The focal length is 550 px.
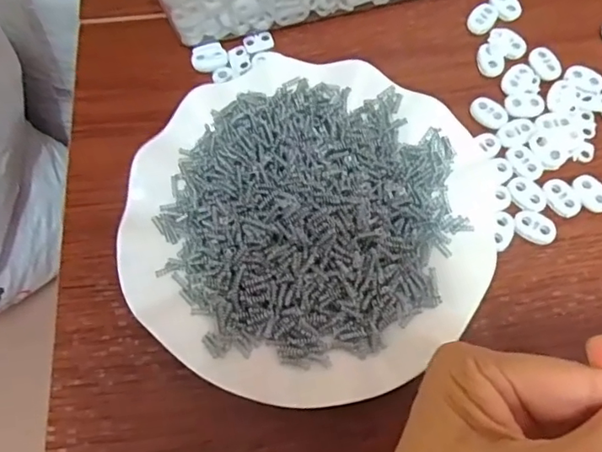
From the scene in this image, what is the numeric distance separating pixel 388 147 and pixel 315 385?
0.433 ft

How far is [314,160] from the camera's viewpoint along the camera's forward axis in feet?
0.97

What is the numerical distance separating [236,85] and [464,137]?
131mm

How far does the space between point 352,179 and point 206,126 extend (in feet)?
0.28

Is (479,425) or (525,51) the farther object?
(525,51)

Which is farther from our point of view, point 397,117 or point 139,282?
point 397,117

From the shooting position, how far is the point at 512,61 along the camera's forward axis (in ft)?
1.11

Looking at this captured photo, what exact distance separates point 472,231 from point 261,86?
14.2 cm

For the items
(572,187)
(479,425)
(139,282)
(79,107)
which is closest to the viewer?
(479,425)

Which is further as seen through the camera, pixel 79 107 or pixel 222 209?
pixel 79 107

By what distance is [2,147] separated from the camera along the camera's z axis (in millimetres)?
652

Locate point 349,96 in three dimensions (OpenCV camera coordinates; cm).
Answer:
(2.8, -7.4, 31.5)

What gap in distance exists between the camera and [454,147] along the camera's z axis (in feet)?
0.98

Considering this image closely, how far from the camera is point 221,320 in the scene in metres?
0.27

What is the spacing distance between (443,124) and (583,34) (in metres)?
0.13

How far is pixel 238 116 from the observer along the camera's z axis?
30.6 centimetres

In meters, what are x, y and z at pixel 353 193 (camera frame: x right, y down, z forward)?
(0.028, -0.017, 0.291)

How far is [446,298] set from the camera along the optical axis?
27.1 centimetres

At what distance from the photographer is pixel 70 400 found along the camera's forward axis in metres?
0.28

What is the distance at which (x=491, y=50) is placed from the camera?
1.111 feet

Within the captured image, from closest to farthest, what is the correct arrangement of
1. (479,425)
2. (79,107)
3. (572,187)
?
(479,425), (572,187), (79,107)

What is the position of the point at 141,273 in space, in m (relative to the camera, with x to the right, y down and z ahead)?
(-0.080, 0.024, 0.278)

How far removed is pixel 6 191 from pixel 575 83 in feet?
2.01
